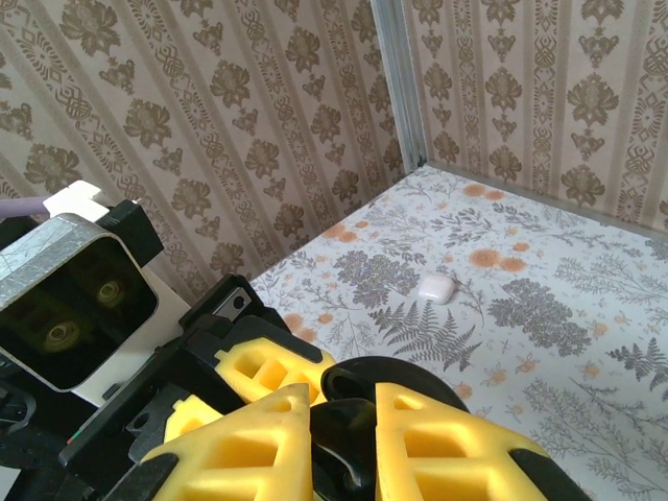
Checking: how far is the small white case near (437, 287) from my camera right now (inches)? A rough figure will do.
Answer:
around 22 inches
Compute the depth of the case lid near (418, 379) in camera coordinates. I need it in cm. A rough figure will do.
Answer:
around 11 centimeters
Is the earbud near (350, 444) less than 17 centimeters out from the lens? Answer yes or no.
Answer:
yes
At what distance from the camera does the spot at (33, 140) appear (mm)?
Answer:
around 531 millimeters
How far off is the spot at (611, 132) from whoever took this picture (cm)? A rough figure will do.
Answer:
around 55 centimeters
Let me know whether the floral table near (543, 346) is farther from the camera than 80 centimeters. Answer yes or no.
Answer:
no
